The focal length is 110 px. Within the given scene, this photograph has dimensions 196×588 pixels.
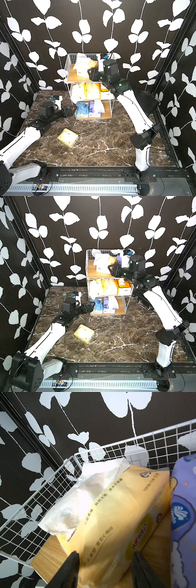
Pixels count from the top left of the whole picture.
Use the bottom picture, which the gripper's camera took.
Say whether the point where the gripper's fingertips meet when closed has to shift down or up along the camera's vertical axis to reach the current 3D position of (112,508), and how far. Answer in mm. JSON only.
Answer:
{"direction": "up", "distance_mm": 37}

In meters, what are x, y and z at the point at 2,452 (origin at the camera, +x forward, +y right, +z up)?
(0.520, -0.424, 0.156)

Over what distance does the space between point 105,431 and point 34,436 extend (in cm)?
41.6

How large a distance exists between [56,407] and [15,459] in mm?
324

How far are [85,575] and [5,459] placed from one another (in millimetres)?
633

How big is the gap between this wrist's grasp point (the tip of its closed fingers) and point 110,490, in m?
0.059

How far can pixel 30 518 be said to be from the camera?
61.0 cm

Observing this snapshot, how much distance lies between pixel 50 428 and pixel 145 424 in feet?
1.289

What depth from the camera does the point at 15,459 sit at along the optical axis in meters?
0.554

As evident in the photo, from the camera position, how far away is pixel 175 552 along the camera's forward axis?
2.71 inches

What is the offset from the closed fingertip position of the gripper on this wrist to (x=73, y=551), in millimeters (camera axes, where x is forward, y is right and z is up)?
(4, -28, 2)

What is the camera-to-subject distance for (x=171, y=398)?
0.753ft

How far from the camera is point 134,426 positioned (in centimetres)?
30.6

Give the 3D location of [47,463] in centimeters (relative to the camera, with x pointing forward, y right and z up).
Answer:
(66.4, -29.1, 14.2)

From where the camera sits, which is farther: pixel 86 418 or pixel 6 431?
pixel 6 431

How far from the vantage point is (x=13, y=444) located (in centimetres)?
54.7

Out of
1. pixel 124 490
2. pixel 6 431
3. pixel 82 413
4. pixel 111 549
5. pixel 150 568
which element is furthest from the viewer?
pixel 6 431

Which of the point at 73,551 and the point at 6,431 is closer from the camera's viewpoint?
the point at 73,551

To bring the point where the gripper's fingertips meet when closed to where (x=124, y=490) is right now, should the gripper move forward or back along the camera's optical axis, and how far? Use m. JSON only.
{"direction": "forward", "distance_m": 0.019}

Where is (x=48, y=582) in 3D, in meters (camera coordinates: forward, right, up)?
(0.144, -0.064, -0.112)

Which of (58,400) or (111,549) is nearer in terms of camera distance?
(111,549)

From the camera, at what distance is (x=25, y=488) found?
23.14 inches

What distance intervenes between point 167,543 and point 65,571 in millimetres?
96

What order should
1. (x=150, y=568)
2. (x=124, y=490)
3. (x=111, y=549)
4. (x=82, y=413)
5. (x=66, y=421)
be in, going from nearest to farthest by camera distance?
(x=150, y=568), (x=111, y=549), (x=124, y=490), (x=82, y=413), (x=66, y=421)

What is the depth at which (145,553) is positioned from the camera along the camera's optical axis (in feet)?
0.356

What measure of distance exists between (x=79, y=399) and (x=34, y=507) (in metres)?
0.535

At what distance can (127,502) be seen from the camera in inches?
4.11
